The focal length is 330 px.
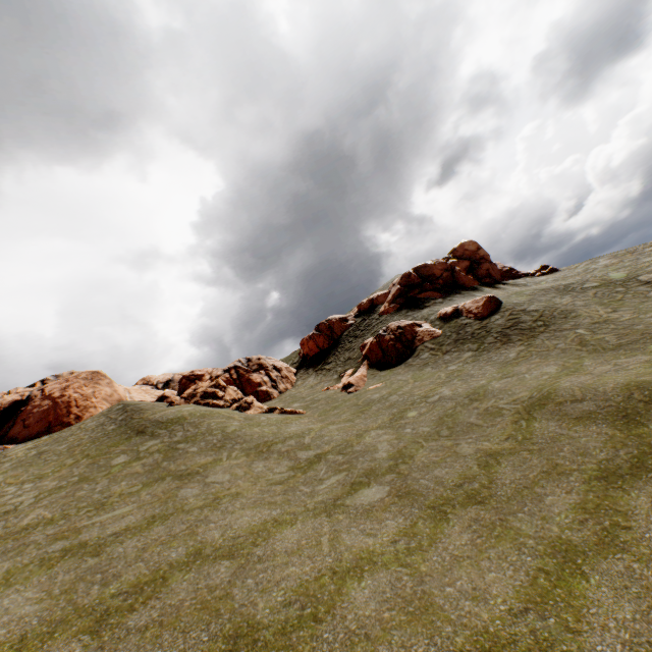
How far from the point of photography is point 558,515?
805 cm

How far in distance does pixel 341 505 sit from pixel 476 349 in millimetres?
16193

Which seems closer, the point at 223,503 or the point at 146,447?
the point at 223,503

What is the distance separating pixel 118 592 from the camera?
8.25 metres

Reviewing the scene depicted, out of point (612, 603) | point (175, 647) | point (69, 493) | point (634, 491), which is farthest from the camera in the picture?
point (69, 493)

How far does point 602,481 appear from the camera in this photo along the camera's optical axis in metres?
8.68

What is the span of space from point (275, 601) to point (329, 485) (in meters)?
5.26

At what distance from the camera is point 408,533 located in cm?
894

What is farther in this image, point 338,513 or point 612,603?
point 338,513

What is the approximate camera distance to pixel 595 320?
1948 centimetres

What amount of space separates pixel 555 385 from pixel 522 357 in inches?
216

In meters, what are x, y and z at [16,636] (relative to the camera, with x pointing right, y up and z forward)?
(-7.02, -7.04, 7.40)

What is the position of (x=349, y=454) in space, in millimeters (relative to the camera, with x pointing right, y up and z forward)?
(1051, -5658, 14312)

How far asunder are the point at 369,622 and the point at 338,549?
2275mm

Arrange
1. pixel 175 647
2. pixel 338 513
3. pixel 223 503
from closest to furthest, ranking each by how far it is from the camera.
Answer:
1. pixel 175 647
2. pixel 338 513
3. pixel 223 503

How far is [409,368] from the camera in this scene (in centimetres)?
2500

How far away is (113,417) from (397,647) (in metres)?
26.0

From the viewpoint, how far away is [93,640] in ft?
23.0

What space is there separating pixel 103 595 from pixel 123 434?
558 inches

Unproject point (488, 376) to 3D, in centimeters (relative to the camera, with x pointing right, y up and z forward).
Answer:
(910, -282, 1825)

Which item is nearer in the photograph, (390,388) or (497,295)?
(390,388)

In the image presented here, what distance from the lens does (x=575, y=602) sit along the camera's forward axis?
19.8 ft

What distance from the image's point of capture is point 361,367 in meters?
29.4
